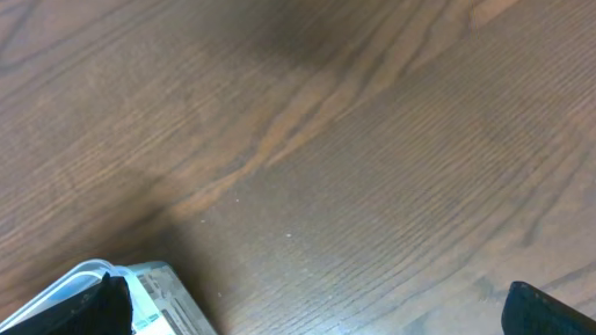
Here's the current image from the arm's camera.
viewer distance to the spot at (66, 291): 26.1 cm
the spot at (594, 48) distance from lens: 31.0 cm
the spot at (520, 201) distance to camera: 30.7 cm
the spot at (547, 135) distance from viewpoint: 30.9 cm
